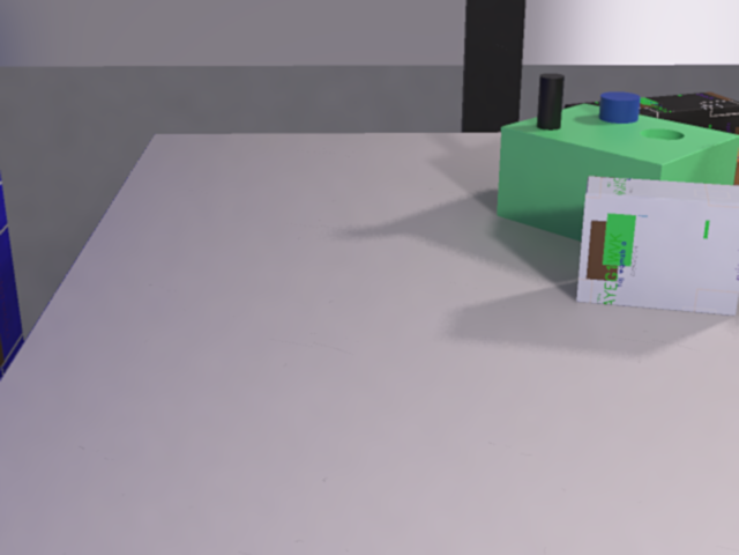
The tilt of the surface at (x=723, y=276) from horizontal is 90 degrees.
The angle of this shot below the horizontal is 23 degrees.
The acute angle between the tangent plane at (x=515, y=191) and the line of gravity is 0 degrees.
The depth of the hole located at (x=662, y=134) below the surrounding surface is 6 millimetres.
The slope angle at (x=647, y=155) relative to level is 2 degrees.
